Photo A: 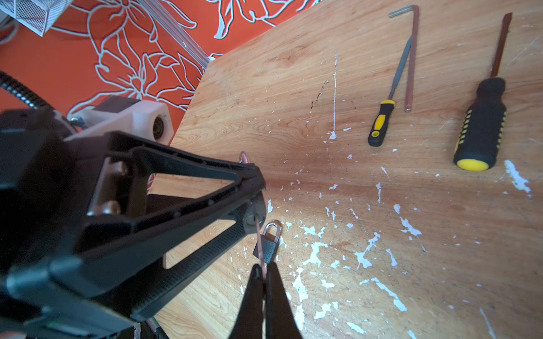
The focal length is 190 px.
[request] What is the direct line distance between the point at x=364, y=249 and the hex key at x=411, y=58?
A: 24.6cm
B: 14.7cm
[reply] A
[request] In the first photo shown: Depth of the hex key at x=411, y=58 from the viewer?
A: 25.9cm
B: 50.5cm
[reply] A
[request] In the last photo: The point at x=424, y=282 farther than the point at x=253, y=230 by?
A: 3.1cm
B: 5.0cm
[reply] B
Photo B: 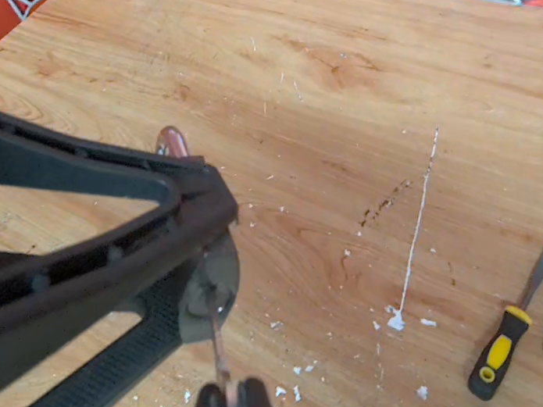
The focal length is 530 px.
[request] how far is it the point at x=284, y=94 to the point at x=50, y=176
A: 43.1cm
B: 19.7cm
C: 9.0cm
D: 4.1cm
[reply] A
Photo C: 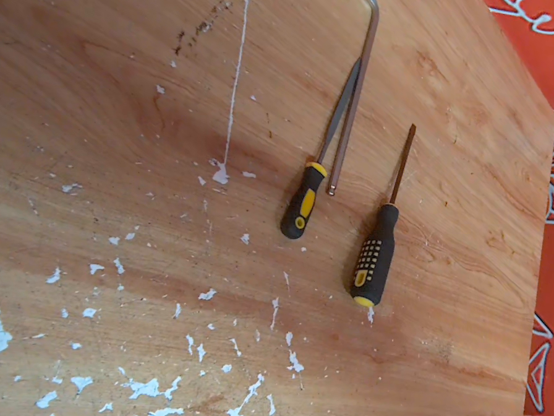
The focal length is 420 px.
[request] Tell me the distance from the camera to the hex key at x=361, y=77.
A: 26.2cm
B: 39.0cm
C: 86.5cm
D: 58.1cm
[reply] B
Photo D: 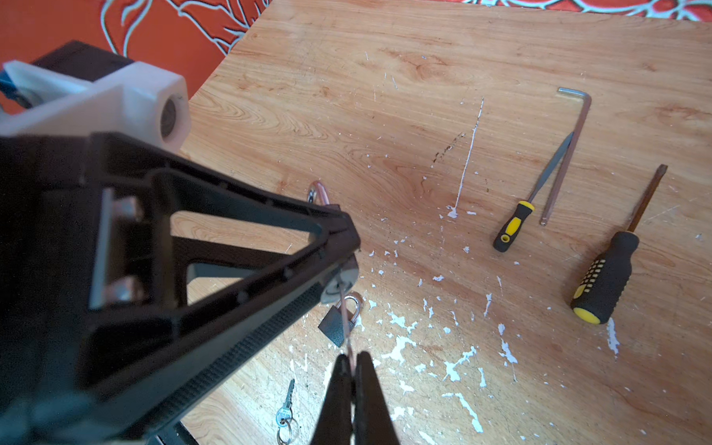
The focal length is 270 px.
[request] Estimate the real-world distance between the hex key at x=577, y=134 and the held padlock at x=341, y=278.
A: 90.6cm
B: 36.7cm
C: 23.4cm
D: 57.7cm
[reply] B
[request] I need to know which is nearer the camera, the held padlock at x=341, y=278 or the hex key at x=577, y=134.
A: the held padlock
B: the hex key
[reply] A
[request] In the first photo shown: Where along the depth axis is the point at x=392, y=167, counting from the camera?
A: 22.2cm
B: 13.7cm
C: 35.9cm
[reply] A
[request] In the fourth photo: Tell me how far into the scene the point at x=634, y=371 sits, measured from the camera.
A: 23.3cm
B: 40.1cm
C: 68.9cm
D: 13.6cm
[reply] A
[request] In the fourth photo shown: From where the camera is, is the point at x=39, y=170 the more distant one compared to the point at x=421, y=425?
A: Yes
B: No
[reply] B
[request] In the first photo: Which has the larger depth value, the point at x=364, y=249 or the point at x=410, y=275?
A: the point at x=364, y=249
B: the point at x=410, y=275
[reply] A
